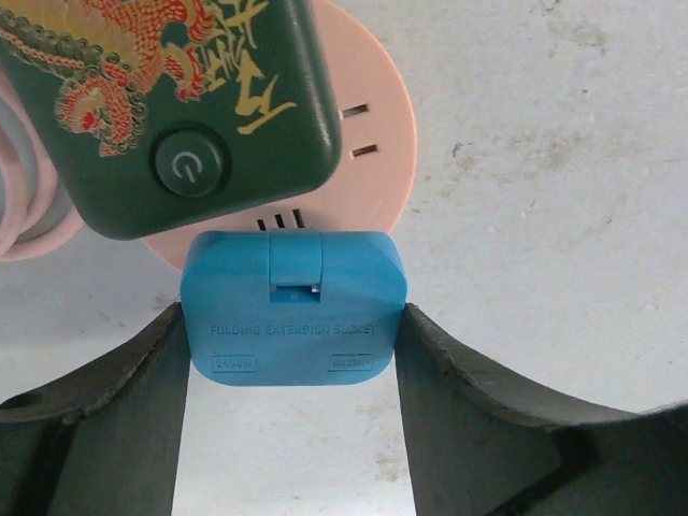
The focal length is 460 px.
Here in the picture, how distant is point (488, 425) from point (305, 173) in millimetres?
54

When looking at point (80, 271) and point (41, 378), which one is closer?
point (80, 271)

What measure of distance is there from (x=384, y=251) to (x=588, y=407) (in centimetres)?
6.8

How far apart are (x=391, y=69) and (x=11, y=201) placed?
5.73 inches

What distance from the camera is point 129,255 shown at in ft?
0.61

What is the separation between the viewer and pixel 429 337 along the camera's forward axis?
0.11m

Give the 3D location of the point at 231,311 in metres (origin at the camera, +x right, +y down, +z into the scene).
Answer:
(-0.032, 0.015, 0.130)

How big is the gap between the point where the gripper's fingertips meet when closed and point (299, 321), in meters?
0.01

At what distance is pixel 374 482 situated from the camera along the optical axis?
256mm

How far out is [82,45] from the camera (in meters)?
0.08

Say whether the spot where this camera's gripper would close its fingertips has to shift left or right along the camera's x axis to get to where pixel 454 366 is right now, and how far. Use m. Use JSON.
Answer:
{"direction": "right", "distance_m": 0.037}

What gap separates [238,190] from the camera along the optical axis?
0.09 meters

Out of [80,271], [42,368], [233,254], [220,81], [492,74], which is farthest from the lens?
[42,368]

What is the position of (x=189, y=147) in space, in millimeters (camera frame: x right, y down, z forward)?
(-29, -20, 83)

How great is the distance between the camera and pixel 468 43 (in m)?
0.16

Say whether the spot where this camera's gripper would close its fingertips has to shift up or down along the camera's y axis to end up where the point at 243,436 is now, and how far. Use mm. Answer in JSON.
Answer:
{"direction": "down", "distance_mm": 75}

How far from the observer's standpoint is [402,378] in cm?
13.4

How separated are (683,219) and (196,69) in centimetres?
20.2

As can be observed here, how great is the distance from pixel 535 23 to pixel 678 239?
110 millimetres

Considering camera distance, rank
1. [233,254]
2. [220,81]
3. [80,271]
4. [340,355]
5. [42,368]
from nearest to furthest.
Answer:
[220,81]
[233,254]
[340,355]
[80,271]
[42,368]

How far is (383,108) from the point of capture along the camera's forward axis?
0.14m

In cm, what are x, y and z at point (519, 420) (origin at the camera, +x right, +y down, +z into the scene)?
(2.3, 2.2, 6.3)

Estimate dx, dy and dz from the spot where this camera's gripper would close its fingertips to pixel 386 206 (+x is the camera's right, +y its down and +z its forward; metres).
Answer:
(0.029, -0.035, 0.008)

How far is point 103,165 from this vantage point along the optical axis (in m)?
0.09

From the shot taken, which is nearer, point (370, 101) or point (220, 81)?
point (220, 81)

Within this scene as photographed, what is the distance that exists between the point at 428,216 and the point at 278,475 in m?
0.16

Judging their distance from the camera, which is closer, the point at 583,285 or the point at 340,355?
the point at 340,355
